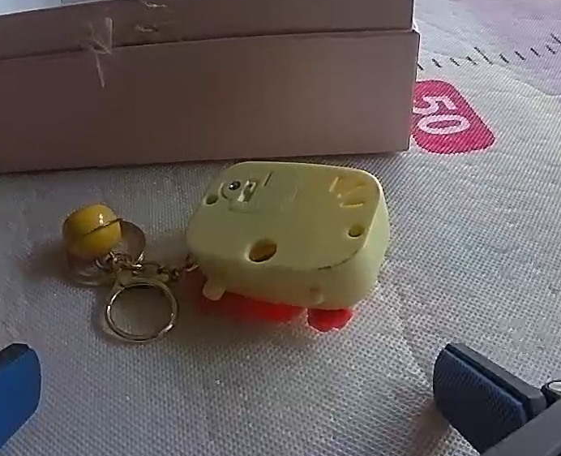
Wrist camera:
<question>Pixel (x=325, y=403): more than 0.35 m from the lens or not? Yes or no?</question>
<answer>No</answer>
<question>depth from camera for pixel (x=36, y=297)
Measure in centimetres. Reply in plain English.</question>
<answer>The range from the camera to pixel (x=36, y=297) is 18.1 cm.</answer>
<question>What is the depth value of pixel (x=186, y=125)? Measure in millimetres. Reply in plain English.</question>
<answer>From the lens, pixel (x=186, y=125) is about 216 mm away.</answer>
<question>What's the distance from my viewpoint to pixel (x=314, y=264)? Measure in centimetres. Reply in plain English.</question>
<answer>Pixel (x=314, y=264) appears at a camera distance of 15.1 cm.</answer>
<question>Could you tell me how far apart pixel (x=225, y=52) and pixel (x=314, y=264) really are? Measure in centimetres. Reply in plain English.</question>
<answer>The segment joining pixel (x=225, y=52) and pixel (x=314, y=264) has a length of 8.6 cm.</answer>
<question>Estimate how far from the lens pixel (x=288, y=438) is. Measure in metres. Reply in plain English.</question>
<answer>The distance between the lens and pixel (x=288, y=438) is 0.144 m.</answer>
